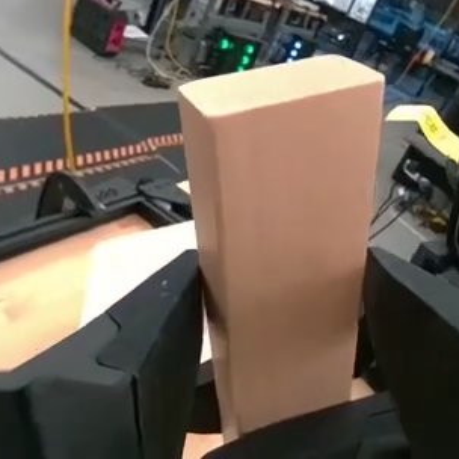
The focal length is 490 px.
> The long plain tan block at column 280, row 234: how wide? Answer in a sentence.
The physical width of the long plain tan block at column 280, row 234 comes out to 3.2 centimeters.
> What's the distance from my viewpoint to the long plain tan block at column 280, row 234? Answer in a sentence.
From where the picture was taken, the long plain tan block at column 280, row 234 is about 8.8 centimeters away.
